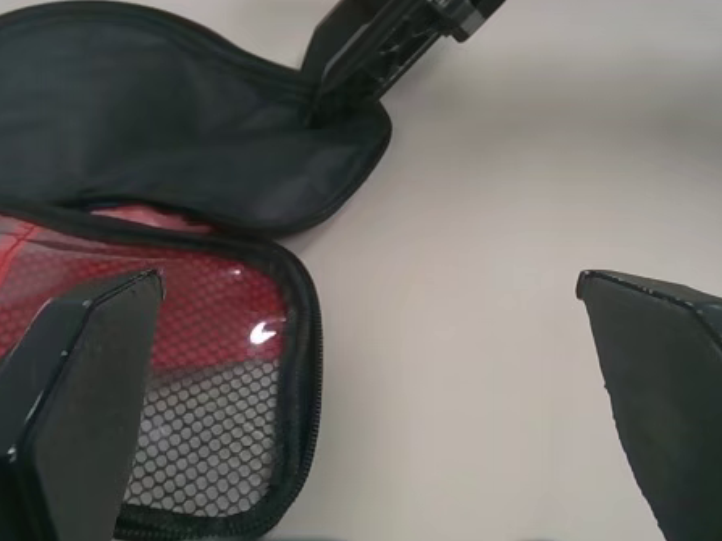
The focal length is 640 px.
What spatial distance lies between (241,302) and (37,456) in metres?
0.169

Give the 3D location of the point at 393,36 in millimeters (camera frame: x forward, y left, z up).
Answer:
(258, -13, 96)

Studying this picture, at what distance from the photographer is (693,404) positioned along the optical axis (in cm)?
7.7

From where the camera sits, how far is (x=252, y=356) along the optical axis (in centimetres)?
21.3

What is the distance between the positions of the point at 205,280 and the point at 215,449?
67 mm

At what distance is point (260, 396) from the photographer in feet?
0.665

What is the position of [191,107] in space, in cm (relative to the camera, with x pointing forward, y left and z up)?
(30.6, 8.4, 8.1)

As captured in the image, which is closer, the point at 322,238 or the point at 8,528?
the point at 8,528

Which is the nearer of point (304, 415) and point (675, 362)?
point (675, 362)

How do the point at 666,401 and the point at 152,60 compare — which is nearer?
the point at 666,401

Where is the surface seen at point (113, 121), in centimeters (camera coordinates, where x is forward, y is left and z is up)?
(29.8, 12.0, 7.2)

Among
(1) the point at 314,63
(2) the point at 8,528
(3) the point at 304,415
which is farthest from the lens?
(1) the point at 314,63

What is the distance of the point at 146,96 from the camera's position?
309 millimetres

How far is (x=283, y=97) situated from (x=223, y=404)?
0.549 ft

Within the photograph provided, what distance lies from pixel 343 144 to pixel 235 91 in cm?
7.2

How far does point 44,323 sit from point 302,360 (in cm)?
14.2

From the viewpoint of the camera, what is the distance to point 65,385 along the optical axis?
6.5 centimetres

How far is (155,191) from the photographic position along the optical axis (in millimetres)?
263

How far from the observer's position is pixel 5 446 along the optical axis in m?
0.057

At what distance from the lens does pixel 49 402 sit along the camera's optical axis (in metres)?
0.062

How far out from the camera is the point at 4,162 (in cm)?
28.0

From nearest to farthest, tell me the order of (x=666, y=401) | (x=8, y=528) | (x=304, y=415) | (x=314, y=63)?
(x=8, y=528) → (x=666, y=401) → (x=304, y=415) → (x=314, y=63)

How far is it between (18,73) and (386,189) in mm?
207
